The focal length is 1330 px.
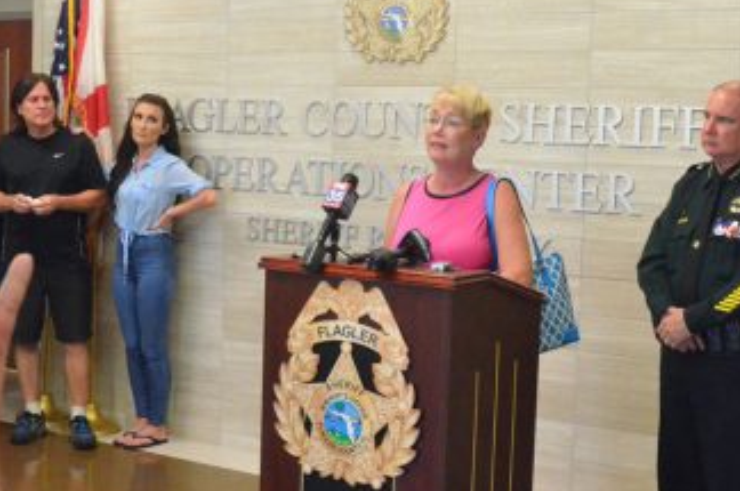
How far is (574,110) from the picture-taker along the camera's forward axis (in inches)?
205

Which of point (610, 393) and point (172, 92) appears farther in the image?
point (172, 92)

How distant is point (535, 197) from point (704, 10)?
959 millimetres

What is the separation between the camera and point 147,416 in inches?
245

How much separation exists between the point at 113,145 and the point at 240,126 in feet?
2.44

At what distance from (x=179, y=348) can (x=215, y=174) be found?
85 centimetres

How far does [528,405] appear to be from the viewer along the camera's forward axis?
3561 millimetres

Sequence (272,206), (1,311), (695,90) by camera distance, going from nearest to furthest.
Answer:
(1,311) → (695,90) → (272,206)

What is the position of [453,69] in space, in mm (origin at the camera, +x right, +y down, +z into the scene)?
(342, -724, 5505)

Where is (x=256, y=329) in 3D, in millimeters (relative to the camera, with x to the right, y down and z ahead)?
(-514, 383, 6040)

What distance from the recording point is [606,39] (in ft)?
16.9

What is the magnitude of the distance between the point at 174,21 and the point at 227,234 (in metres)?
1.05

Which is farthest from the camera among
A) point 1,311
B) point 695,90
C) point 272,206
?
point 272,206

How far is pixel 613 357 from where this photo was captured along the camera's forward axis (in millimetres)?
5159

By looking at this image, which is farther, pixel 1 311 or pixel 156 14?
pixel 156 14

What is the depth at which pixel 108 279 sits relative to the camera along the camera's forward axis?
651 centimetres

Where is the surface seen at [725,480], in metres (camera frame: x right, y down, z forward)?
(1.07, 0.71, 4.05)

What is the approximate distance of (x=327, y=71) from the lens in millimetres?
5812

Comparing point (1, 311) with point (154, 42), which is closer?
point (1, 311)

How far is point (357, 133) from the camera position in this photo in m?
5.75

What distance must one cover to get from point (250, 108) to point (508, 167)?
4.30 feet

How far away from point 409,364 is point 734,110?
1490 millimetres

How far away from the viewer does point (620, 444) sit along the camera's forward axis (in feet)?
17.0
